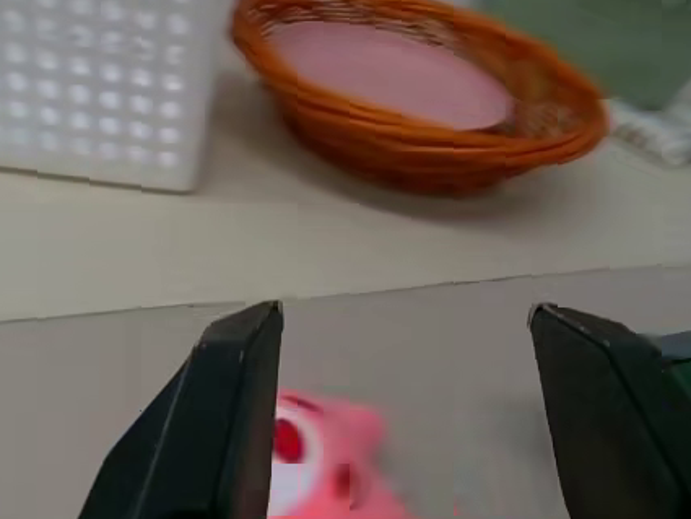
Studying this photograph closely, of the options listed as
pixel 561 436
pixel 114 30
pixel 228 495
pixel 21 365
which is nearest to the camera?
pixel 228 495

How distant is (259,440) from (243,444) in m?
0.01

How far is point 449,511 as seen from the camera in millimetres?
228

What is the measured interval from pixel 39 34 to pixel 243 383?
289 mm

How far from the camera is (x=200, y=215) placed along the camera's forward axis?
35.4 centimetres

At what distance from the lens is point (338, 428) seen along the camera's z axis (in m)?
0.19

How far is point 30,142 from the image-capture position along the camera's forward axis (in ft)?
1.09

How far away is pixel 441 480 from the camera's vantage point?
0.24 m

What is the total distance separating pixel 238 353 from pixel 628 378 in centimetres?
4.6

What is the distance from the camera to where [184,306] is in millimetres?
292

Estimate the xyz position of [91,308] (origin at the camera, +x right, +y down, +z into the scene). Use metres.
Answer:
(-0.110, 0.021, 0.277)

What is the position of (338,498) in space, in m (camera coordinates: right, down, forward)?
(-0.002, 0.065, 0.171)

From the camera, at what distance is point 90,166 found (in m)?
0.34

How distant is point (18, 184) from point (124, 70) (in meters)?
0.09

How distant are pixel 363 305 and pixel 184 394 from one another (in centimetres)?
25.0

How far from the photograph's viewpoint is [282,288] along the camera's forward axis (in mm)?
317

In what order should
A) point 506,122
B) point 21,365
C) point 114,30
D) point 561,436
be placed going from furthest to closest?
point 506,122 → point 114,30 → point 21,365 → point 561,436

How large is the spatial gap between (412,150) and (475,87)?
0.578 ft

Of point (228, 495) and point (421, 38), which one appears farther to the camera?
point (421, 38)

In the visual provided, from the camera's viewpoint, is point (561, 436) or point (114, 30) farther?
point (114, 30)

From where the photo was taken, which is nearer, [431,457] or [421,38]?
[431,457]

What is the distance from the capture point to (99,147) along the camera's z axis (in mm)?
339

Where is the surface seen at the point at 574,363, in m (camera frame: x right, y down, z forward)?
(0.032, 0.015, 0.088)
